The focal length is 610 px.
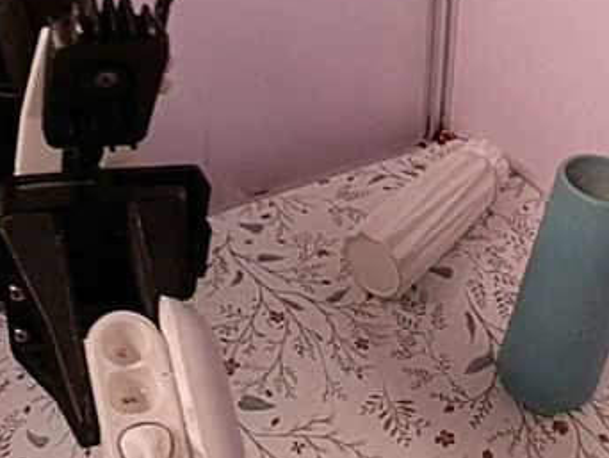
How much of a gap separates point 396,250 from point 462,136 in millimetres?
378

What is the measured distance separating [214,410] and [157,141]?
0.623 meters

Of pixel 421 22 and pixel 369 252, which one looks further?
pixel 421 22

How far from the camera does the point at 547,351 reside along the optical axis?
45.2 cm

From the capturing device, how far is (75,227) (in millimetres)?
206

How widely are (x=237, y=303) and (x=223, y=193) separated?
0.246 metres

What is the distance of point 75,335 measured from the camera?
17.3 cm

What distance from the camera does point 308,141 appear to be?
840 mm

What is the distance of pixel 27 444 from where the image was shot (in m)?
0.481

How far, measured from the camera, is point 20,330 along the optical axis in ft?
0.665

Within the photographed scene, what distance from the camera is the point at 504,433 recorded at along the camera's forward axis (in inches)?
18.86

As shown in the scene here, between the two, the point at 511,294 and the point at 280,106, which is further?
the point at 280,106

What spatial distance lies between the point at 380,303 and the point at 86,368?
0.463 metres

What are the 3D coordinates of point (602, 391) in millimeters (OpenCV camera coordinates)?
(279, 147, 505)

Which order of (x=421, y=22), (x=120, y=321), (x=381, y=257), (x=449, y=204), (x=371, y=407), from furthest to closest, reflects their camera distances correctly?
1. (x=421, y=22)
2. (x=449, y=204)
3. (x=381, y=257)
4. (x=371, y=407)
5. (x=120, y=321)

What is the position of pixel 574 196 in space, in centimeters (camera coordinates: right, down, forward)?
(18.3, -2.3, 38.5)

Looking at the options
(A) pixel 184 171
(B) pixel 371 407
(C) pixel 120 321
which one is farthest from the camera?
(B) pixel 371 407

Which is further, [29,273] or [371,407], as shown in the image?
[371,407]

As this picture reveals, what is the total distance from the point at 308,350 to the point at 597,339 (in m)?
0.263

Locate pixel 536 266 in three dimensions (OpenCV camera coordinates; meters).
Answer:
(0.177, 0.027, 0.440)

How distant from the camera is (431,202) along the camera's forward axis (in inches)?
24.13

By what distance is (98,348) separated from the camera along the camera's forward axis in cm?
16.7

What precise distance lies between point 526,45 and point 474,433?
1.538ft
